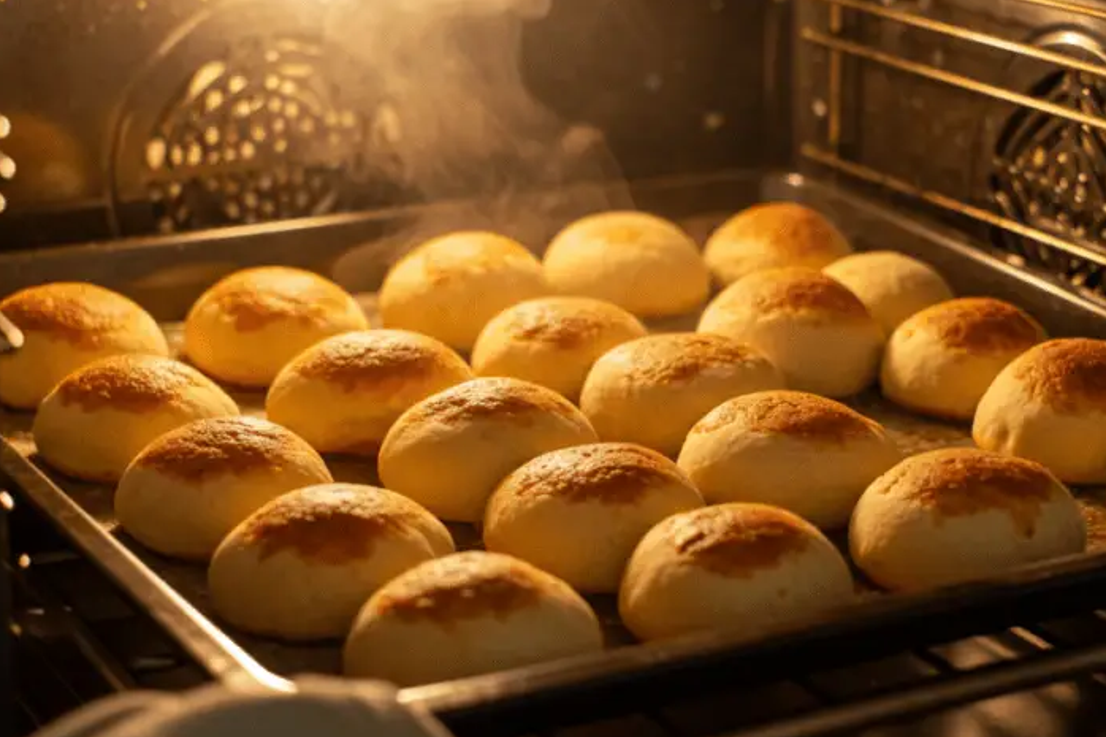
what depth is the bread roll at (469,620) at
It's roughly 94.8 cm from the lens.
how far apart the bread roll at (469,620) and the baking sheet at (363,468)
About 20.3 cm.
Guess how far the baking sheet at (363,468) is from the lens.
Roughly 114.1 cm from the viewpoint.
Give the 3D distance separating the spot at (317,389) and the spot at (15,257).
That's roughly 15.2 cm.
